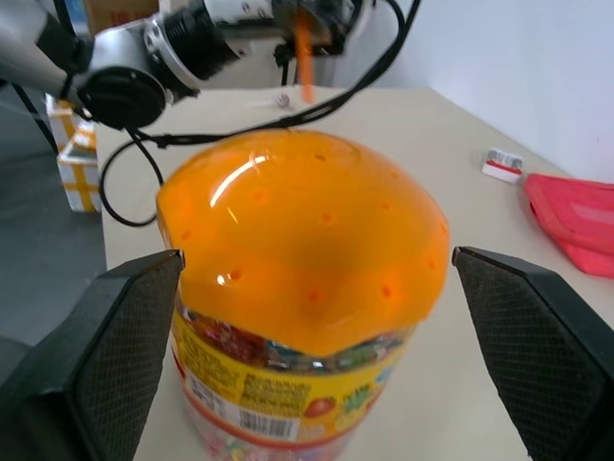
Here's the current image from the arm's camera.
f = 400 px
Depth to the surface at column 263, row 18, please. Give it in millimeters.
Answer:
269 mm
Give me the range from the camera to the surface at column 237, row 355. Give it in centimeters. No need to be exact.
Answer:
16 cm
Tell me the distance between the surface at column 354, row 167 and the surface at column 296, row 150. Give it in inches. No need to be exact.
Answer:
1 in
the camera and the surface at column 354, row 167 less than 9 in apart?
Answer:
yes
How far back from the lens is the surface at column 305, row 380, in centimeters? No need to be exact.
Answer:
17 cm
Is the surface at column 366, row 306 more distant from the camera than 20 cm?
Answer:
no
